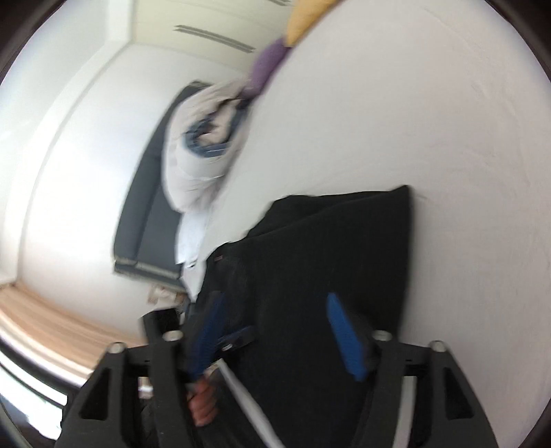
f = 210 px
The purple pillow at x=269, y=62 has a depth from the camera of 29 inches.
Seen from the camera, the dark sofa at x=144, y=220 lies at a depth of 60 inches.
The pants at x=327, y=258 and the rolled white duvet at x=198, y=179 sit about 34 inches from each other.
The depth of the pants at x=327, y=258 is 7 inches.
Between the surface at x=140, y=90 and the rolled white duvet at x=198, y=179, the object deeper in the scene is the surface at x=140, y=90.
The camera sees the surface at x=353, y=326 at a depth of 3 inches.
